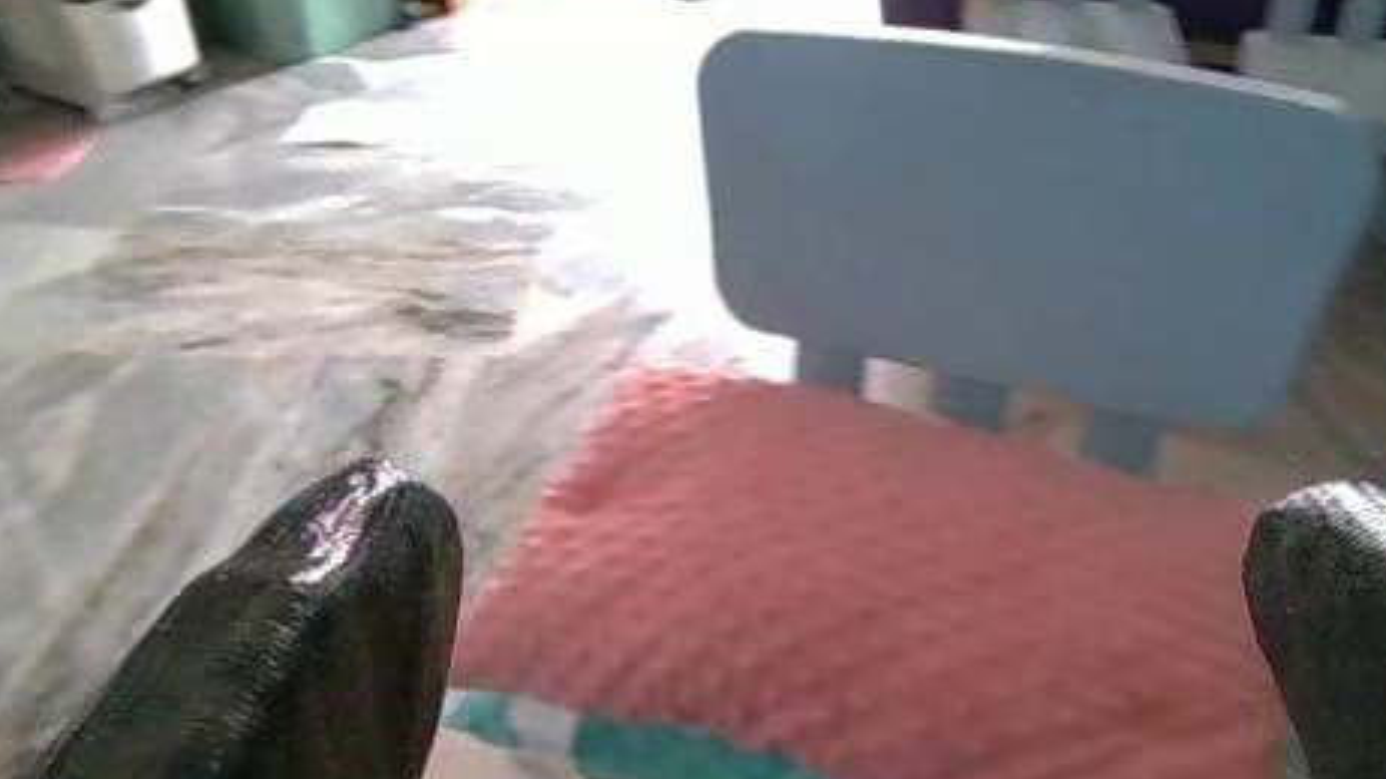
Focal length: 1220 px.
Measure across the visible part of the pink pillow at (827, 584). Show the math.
Physical size: about 40.2 cm
Opposite edges: (566, 475), (1267, 769)
Apparent size = sqrt((1267 - 566)^2 + (769 - 475)^2) = 760 px
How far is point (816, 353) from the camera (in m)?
0.77
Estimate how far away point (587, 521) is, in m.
0.68
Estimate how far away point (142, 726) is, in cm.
6.4
